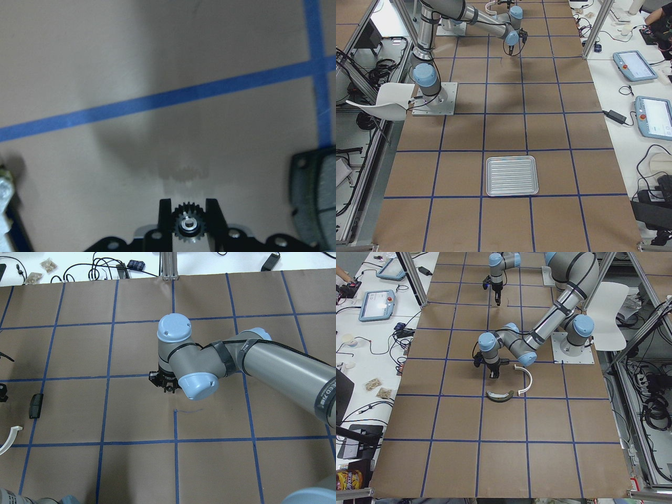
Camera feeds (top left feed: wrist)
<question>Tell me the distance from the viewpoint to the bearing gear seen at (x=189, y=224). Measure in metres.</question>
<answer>Approximately 0.151m.</answer>
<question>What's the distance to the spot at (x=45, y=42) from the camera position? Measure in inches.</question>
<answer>5.8in from the camera.</answer>
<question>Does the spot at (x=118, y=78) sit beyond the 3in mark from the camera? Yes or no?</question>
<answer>Yes.</answer>
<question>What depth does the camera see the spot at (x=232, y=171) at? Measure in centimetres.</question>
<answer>The camera is 17.4cm from the spot at (x=232, y=171).</answer>
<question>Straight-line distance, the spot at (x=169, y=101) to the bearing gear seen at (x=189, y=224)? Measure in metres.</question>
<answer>They're about 0.079m apart.</answer>
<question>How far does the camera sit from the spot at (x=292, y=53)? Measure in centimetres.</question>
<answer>15.3cm, roughly.</answer>
